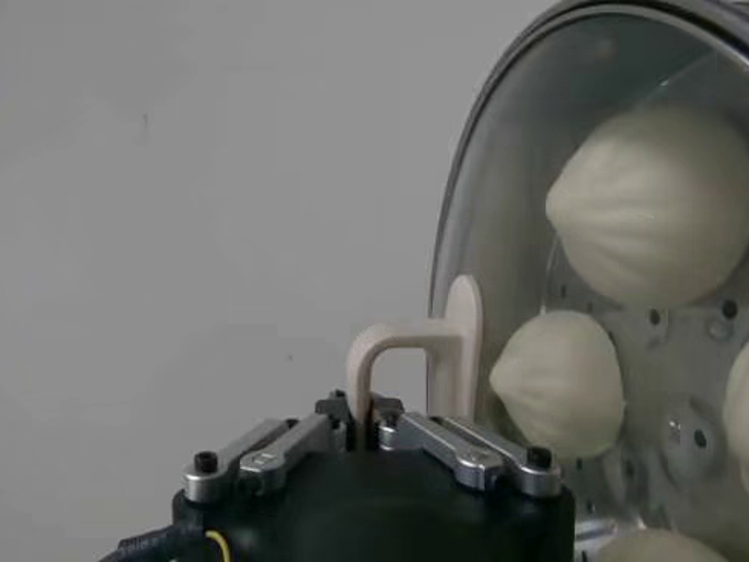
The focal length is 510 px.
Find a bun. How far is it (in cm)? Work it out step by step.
Location: (654, 202)
Opposite edges: (589, 136), (729, 275)
Size in the image = sqrt((729 - 589)^2 + (275 - 136)^2) = 197 px
Physical size: about 7.3 cm
Distance = focal length * physical size / size in the image = 510 * 7.3 / 197 = 18.9 cm
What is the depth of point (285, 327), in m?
0.501
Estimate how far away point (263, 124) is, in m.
0.472
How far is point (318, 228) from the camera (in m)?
0.488
